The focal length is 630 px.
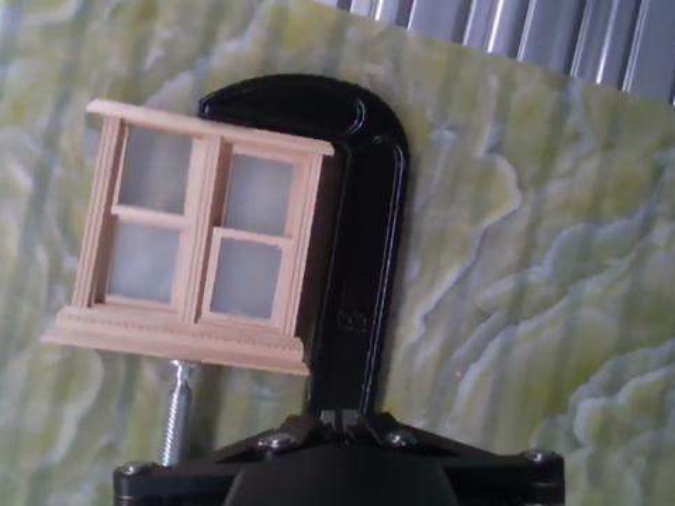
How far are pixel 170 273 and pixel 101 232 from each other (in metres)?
0.048

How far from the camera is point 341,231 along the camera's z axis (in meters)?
0.402

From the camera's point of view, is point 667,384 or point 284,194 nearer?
point 284,194

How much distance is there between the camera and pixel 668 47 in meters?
0.438

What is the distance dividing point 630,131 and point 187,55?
30.2 cm

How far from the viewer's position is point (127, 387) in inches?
16.17

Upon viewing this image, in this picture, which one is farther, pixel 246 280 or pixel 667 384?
pixel 667 384

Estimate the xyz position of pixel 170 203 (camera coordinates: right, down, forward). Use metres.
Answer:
(-0.106, -0.032, 0.405)

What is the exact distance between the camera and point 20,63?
1.313 feet

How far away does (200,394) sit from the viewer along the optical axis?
0.414 m

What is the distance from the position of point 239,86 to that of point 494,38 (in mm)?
175

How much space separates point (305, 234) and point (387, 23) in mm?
151

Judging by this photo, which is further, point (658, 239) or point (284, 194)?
point (658, 239)

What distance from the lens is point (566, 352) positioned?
1.420 feet

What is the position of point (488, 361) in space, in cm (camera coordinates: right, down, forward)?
(10.2, 7.4, 42.9)

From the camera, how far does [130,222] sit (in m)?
0.402

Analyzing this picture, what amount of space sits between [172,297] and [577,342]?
0.273 m

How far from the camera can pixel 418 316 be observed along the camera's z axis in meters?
0.424

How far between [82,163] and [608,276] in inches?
13.99

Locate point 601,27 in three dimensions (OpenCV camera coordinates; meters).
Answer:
(0.181, -0.155, 0.433)

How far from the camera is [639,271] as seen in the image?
1.430 feet
